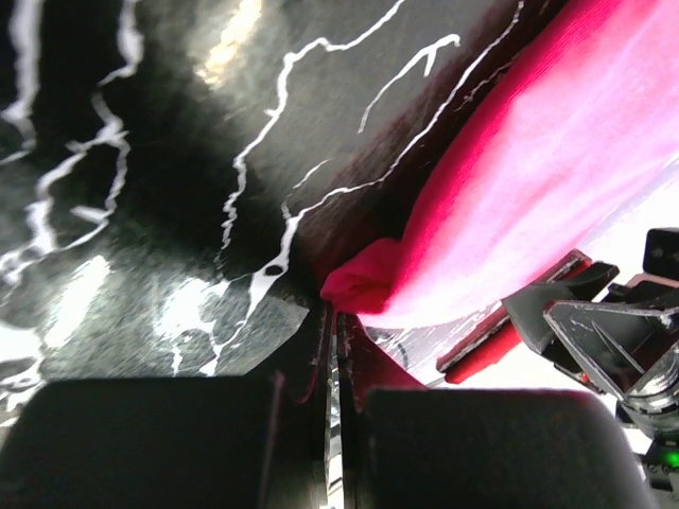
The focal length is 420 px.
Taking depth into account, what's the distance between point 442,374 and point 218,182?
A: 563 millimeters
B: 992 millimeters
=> A
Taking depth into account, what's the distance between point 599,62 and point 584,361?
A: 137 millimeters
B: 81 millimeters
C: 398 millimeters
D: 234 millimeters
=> D
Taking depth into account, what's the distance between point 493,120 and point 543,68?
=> 15 millimeters.
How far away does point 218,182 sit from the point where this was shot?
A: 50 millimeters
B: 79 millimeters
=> B
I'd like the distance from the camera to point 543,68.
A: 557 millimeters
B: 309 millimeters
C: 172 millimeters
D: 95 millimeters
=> D
